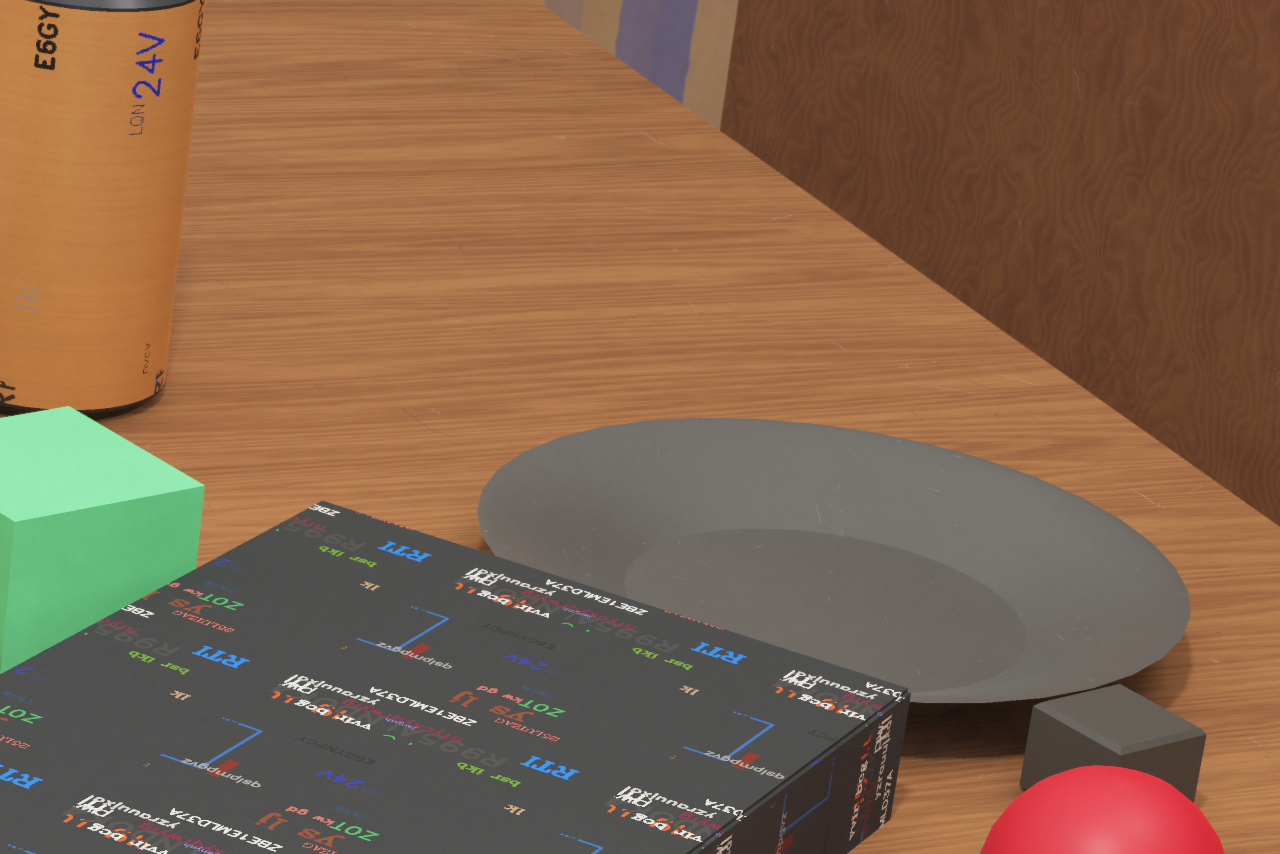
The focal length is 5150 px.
the plate located at (848, 552) depth: 1.4 metres
3D dist the surface at (206, 210) to the surface at (142, 852): 0.5 metres
the surface at (1003, 643) distance from viewpoint: 1.3 metres
